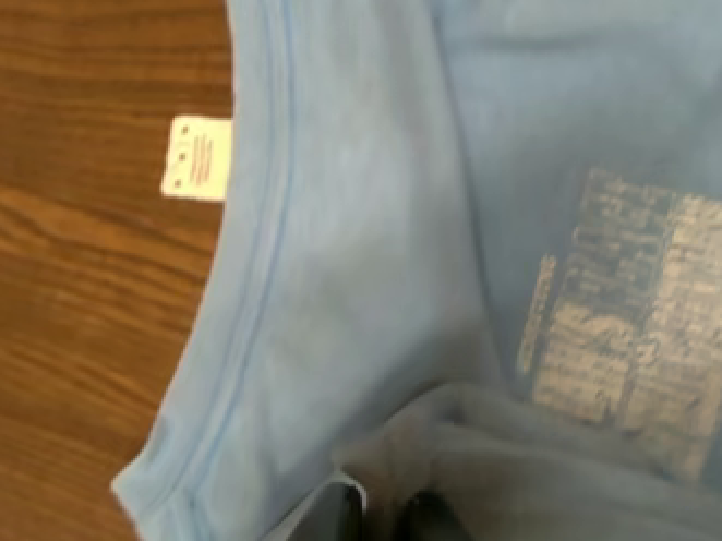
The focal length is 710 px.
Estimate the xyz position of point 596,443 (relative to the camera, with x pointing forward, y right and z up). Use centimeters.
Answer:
(19.3, 6.5, -4.8)

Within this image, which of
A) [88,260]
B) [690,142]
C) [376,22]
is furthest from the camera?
[88,260]

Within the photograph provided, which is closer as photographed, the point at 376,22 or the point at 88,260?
the point at 376,22

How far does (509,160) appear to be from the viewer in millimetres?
203

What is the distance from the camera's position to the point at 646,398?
192 mm

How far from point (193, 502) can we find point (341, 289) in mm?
85

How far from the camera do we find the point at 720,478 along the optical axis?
0.185 metres

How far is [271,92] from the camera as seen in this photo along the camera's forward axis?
22.4 cm

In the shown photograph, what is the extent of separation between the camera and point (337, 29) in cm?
21.8

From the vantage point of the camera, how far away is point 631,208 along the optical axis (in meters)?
0.194

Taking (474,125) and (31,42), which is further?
(31,42)

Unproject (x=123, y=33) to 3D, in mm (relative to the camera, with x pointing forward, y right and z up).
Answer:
(240, -79, 79)

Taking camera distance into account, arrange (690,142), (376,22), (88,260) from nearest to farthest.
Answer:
(690,142) → (376,22) → (88,260)

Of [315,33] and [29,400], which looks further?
[29,400]

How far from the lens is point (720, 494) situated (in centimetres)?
18.4

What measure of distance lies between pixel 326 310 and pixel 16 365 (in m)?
0.118

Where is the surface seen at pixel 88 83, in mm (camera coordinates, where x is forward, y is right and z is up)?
(244, -92, 63)

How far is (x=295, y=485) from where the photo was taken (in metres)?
0.222

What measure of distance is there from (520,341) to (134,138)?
0.142 metres

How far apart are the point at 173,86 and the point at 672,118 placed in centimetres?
15.4

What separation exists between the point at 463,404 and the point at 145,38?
0.517 feet

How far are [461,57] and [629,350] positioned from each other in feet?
0.317

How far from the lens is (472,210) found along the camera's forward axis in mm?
206
